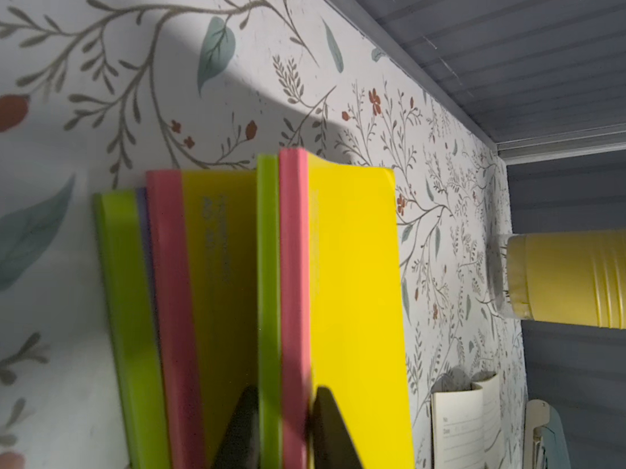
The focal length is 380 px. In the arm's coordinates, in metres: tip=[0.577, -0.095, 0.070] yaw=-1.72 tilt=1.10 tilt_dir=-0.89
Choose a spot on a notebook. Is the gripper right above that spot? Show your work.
Notebook: at (122, 207)
Spot straight below the gripper: (221, 393)
Error right in the picture ≈ -0.028 m
Error up in the picture ≈ 0.047 m
Picture right, in the arm's axes = (cos(yaw), sin(yaw)) = (cos(-1.72), sin(-1.72)) = (-0.149, -0.989)
Picture up, in the arm's axes = (-sin(yaw), cos(yaw)) = (0.989, -0.149)
Move = error right * picture right + error up * picture up = -0.028 * (-0.149, -0.989) + 0.047 * (0.989, -0.149) = (0.051, 0.021) m
Goal = tip + move = (0.577, -0.095) + (0.051, 0.021) = (0.628, -0.074) m
Length of the move = sqrt(0.051^2 + 0.021^2) = 0.055 m
Lined up (within 0.02 m)? 0.055 >= 0.02, so no
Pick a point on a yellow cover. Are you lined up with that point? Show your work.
Yellow cover: at (213, 235)
Spot straight below the gripper: (221, 393)
Error right in the picture ≈ -0.005 m
Error up in the picture ≈ 0.042 m
Picture right, in the arm's axes = (cos(yaw), sin(yaw)) = (cos(-1.72), sin(-1.72)) = (-0.149, -0.989)
Picture up, in the arm's axes = (-sin(yaw), cos(yaw)) = (0.989, -0.149)
Move = error right * picture right + error up * picture up = -0.005 * (-0.149, -0.989) + 0.042 * (0.989, -0.149) = (0.042, -0.001) m
Goal = tip + move = (0.577, -0.095) + (0.042, -0.001) = (0.619, -0.096) m
Length of the move = sqrt(0.042^2 + (-0.001)^2) = 0.042 m
Lined up (within 0.02 m)? 0.042 >= 0.02, so no
